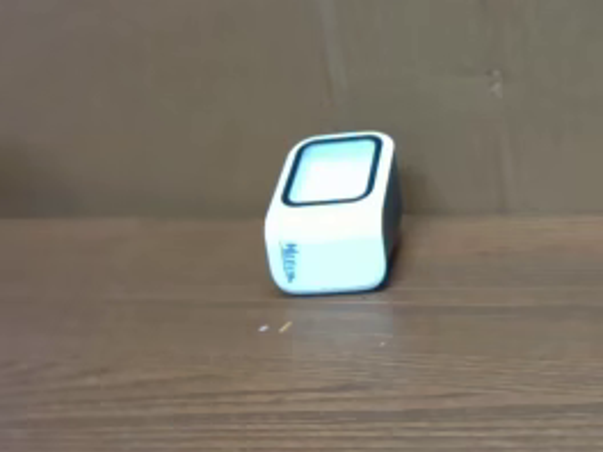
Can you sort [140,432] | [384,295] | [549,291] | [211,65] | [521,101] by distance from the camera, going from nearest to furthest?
[140,432] < [549,291] < [384,295] < [521,101] < [211,65]

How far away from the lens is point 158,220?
80.3cm

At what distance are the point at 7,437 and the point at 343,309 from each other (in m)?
0.221

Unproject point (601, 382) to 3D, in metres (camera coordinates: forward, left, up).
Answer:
(0.390, -0.168, -0.088)

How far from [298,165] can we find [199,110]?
0.586ft

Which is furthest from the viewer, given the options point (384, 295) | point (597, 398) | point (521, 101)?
point (521, 101)

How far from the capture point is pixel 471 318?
1.592 feet

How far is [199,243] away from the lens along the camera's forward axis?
0.717 meters

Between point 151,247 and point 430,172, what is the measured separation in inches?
10.63

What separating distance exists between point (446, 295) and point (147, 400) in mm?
208

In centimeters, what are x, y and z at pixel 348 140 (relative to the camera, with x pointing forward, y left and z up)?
(60.9, -4.1, 6.9)

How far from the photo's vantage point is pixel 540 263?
20.91 inches

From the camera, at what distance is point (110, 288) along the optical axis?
0.664 meters

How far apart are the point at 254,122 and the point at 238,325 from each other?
0.236 meters

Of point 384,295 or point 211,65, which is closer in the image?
point 384,295

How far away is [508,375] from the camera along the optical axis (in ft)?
1.366

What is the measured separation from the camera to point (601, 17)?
52.8 cm

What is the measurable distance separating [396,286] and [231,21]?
292 mm

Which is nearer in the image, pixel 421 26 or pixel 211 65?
pixel 421 26

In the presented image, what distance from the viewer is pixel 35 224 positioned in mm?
869

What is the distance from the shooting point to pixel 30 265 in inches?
29.57

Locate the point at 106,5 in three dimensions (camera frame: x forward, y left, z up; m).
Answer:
(0.747, 0.174, 0.204)

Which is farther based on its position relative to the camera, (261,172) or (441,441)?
(261,172)
